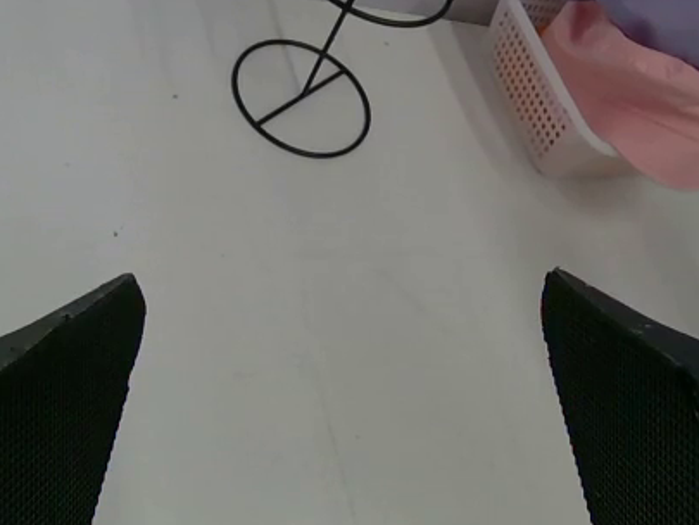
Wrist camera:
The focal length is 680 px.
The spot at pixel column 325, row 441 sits 504mm from the camera.
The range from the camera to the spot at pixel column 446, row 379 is 576mm.
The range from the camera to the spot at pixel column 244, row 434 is 481mm.
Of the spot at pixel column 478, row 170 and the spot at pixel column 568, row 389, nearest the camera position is the spot at pixel column 568, row 389.
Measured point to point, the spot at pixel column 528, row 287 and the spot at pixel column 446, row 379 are 151mm apart.
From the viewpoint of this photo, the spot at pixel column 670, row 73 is 621mm away.
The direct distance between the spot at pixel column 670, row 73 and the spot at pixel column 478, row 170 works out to 205mm.
